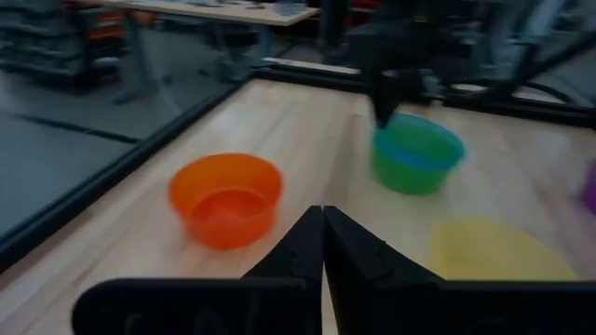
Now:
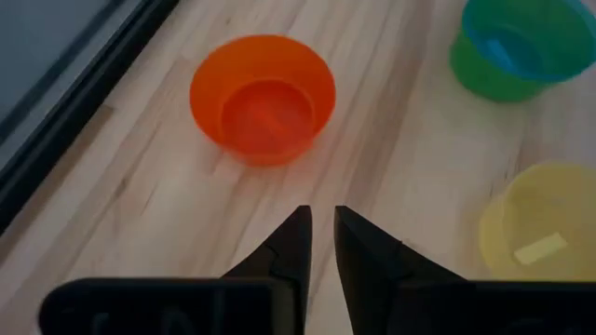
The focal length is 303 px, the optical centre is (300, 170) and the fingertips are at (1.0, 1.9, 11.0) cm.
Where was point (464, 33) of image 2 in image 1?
[376, 151]
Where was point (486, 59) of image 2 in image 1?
[396, 161]
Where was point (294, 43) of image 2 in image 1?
[255, 158]
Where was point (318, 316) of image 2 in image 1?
out of view
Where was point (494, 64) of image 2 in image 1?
[401, 164]
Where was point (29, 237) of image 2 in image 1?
out of view
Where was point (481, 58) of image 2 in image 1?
[393, 162]
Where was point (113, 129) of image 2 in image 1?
[88, 230]
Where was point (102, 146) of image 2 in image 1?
[77, 240]
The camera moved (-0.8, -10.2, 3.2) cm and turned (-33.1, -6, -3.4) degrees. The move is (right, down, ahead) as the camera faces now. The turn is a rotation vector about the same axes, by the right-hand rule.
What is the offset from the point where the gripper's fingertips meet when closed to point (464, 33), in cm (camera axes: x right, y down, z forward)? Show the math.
Same point in image 1: (376, 151)
Lens distortion: small
Without the rotation = (376, 151) rotated by (33.1, 6, 3.4) degrees = (443, -53)
Parallax in y = -53 - 33 = -86 px
Pixels from centre = -53 - 170 = -223 px
Depth = (focal length * move down - pixels from centre * move ahead) / parallax = (303 * (-10.2) - (-223) * 3.2) / (-86) = (-3090.6 - (-713.6)) / (-86) = -2377 / (-86) = 27.6 cm
Right of the camera ≈ 15.1 cm
Down from the camera ≈ -12.7 cm
From the fingertips = (right, down, depth) - fingertips = (15.1, -12.7, 27.6) - (1.0, 1.9, 11.0) = (14.1, -14.6, 16.6) cm
Would the fingertips close on that exact spot? no
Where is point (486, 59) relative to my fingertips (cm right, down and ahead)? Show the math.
Same point in image 1: (396, 161)
Lens distortion: small
Without the rotation = (396, 161) rotated by (33.1, 6, 3.4) degrees = (465, -37)
Parallax in y = -37 - 59 = -96 px
Pixels from centre = -37 - 170 = -207 px
Depth = (focal length * move down - pixels from centre * move ahead) / parallax = (303 * (-10.2) - (-207) * 3.2) / (-96) = (-3090.6 - (-662.4)) / (-96) = -2428.2 / (-96) = 25.3 cm
Right of the camera ≈ 15.8 cm
Down from the camera ≈ -9.5 cm
From the fingertips = (right, down, depth) - fingertips = (15.8, -9.5, 25.3) - (1.0, 1.9, 11.0) = (14.8, -11.4, 14.3) cm
Would the fingertips close on that exact spot? no
